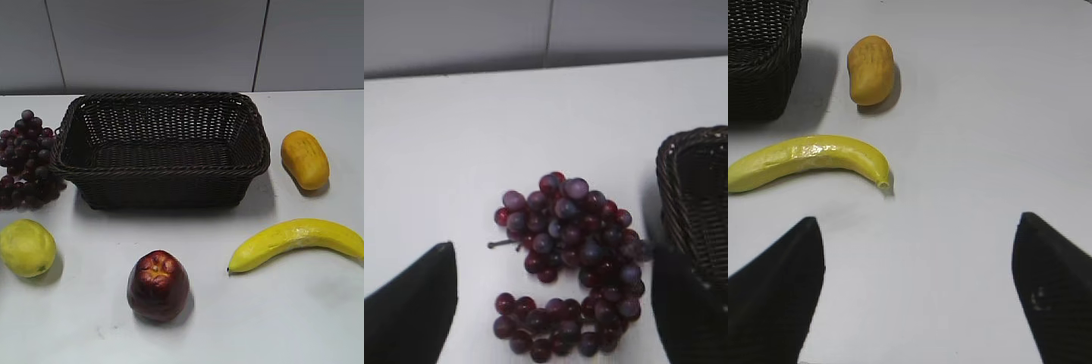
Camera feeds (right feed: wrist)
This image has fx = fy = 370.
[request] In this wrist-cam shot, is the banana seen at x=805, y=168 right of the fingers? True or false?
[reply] False.
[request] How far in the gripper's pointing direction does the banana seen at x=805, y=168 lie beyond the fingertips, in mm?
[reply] 281
